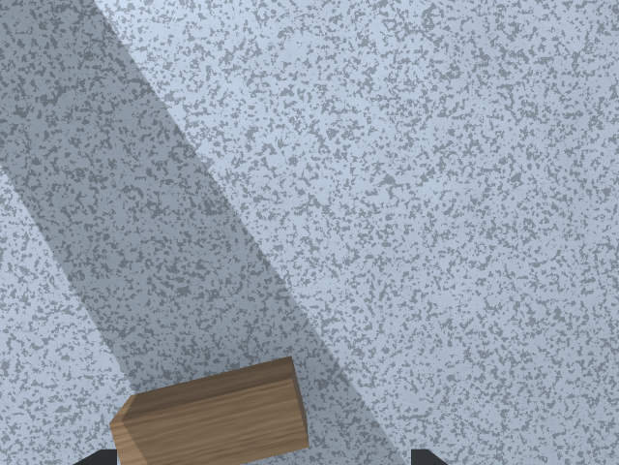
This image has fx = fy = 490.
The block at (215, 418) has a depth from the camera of 247 millimetres.
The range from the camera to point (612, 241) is 284 millimetres.
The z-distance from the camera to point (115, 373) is 277 millimetres.
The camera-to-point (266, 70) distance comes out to 267 millimetres.
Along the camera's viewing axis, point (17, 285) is 271 millimetres out.
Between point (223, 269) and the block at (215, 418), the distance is 79 millimetres.
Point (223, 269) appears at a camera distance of 275 millimetres.
